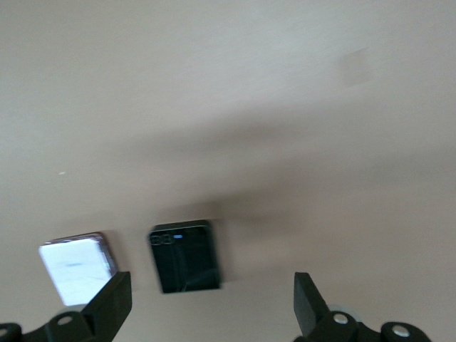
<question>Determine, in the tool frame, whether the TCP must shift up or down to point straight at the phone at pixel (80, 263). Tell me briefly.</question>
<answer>The gripper should go down.</answer>
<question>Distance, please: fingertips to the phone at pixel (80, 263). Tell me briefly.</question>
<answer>229 millimeters from the fingertips.</answer>
